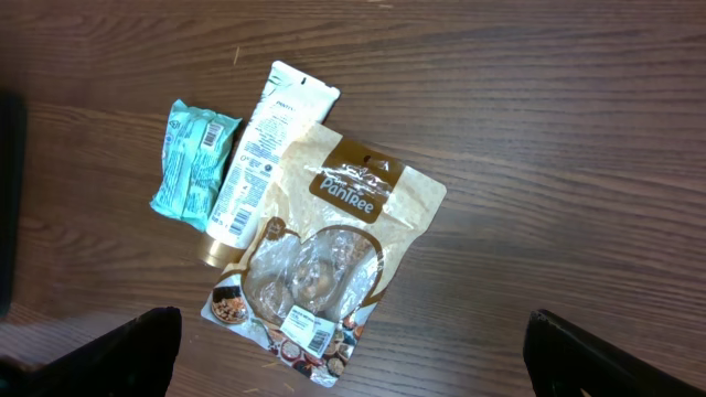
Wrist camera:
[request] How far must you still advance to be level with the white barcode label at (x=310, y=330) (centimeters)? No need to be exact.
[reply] 18 cm
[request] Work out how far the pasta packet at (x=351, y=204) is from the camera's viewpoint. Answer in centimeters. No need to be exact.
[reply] 33 cm
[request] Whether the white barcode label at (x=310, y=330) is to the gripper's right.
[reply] no
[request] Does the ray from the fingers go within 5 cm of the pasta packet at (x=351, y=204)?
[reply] no
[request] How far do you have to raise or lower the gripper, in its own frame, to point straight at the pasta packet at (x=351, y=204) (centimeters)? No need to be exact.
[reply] down by 7 cm
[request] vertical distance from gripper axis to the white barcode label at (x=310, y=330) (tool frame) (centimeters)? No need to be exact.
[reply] down by 18 cm
